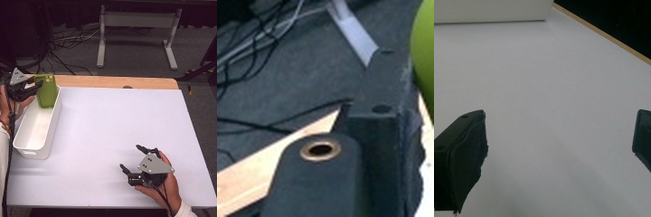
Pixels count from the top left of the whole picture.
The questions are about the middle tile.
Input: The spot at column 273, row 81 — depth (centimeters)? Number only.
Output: 160.6
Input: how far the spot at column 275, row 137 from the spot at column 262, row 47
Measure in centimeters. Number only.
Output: 49.9
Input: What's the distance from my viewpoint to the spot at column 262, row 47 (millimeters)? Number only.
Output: 1787
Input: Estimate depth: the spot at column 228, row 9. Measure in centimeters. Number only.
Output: 195.2
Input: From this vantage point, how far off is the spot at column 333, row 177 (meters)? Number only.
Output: 0.072
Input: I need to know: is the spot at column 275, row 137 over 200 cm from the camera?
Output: Nope.
